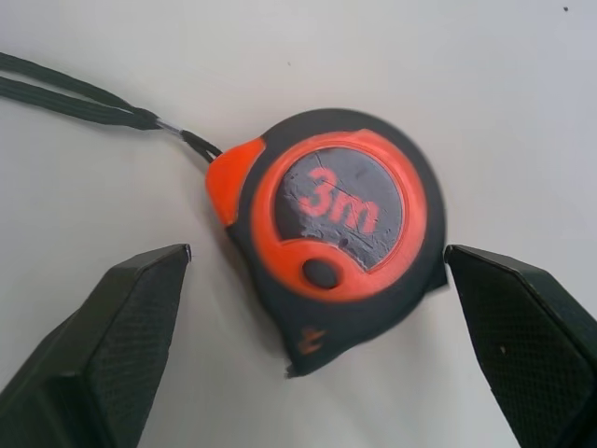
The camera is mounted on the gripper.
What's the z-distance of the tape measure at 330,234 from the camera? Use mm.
88 millimetres
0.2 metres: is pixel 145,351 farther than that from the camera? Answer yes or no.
no
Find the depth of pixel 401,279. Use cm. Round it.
9 centimetres
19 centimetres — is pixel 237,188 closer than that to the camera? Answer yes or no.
yes
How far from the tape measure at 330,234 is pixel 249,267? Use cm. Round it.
2 centimetres
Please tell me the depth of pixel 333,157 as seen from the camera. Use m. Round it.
0.09 metres
